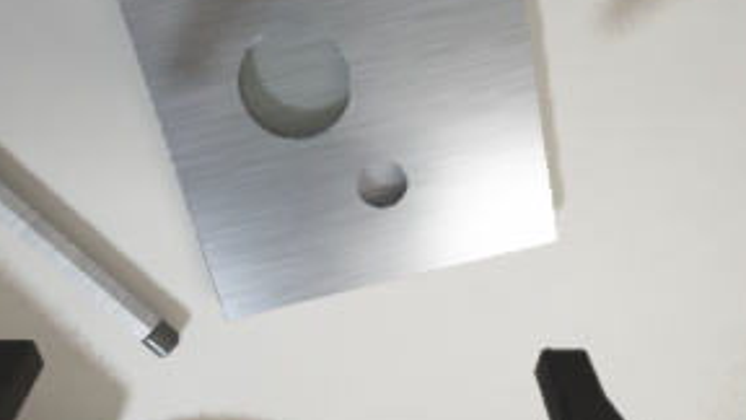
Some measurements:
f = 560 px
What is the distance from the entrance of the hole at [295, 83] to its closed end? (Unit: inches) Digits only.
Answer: 0.3
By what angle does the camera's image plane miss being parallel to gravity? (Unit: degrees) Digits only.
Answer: 70
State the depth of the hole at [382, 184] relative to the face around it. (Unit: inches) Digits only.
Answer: 0.2
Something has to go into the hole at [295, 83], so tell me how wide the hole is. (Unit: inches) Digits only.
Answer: 1.3
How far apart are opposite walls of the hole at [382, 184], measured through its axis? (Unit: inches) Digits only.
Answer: 0.6
